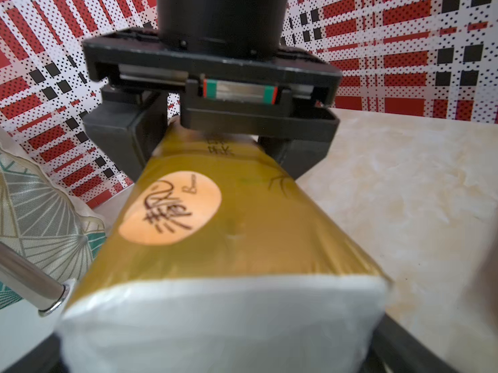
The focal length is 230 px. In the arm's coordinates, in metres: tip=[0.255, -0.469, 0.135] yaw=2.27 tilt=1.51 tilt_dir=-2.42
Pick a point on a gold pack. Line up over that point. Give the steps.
Gold pack: pixel (226, 215)
Where the gripper would land: (228, 297)
Error right in the picture ≈ 0.016 m
Error up in the picture ≈ -0.009 m (measured parallel to the ground, though from here the point appears above the landing spot)
Picture right, in the arm's axes = (cos(yaw), sin(yaw)) = (cos(2.27), sin(2.27)) = (-0.644, 0.765)
Picture up, in the arm's axes = (-sin(yaw), cos(yaw)) = (-0.765, -0.644)
Move = error right × picture right + error up × picture up = 0.016 × (-0.644, 0.765) + (-0.009) × (-0.765, -0.644) = (-0.003, 0.018) m
Target = tip + move = (0.255, -0.469) + (-0.003, 0.018) = (0.252, -0.451) m
Distance to move = √((-0.003)² + 0.018²) = 0.018 m
Lined up before moving (within 0.02 m)? 0.018 < 0.02, so yes
